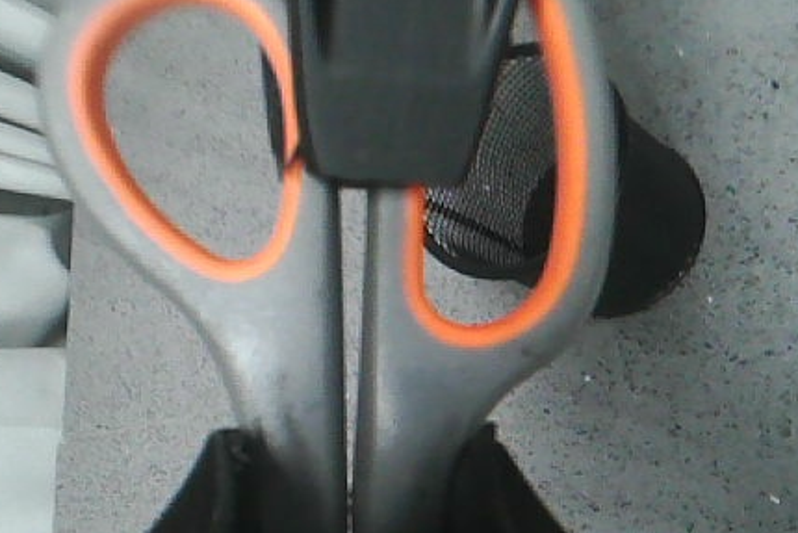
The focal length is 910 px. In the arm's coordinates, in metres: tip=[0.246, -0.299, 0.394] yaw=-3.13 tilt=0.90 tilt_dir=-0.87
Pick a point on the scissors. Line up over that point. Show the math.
Scissors: pixel (321, 337)
Where the gripper would land: (356, 505)
Offset right in the picture ≈ 0.006 m (measured in the arm's xy plane; from this camera angle, the point appears left of the landing spot)
Offset up in the picture ≈ 0.018 m
Picture right, in the arm's axes = (cos(yaw), sin(yaw)) = (cos(-3.13), sin(-3.13)) = (-1.000, -0.012)
Picture up, in the arm's axes = (-sin(yaw), cos(yaw)) = (0.012, -1.000)
Move = offset right * picture right + offset up * picture up = 0.006 * (-1.000, -0.012) + 0.018 * (0.012, -1.000) = (-0.006, -0.018) m
Target = tip + move = (0.246, -0.299) + (-0.006, -0.018) = (0.240, -0.317) m
Length of the move = sqrt((-0.006)^2 + (-0.018)^2) = 0.019 m
Lined up already (within 0.02 m)? 0.019 < 0.02, so yes
